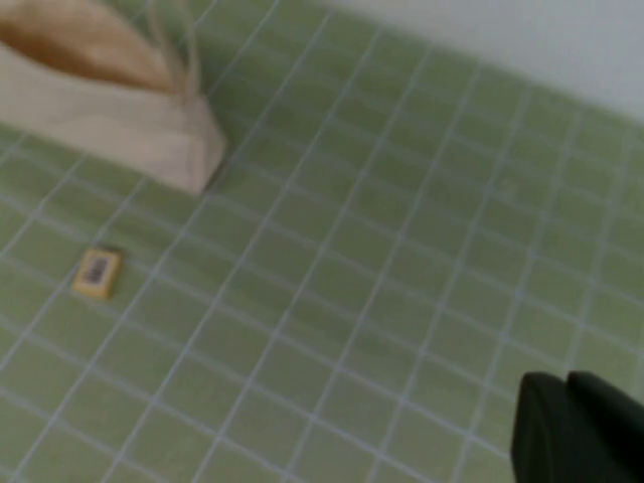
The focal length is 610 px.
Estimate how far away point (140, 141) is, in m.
0.41
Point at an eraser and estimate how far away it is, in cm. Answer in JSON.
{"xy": [95, 279], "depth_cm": 42.2}
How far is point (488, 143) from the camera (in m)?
0.53
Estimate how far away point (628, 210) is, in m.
0.51
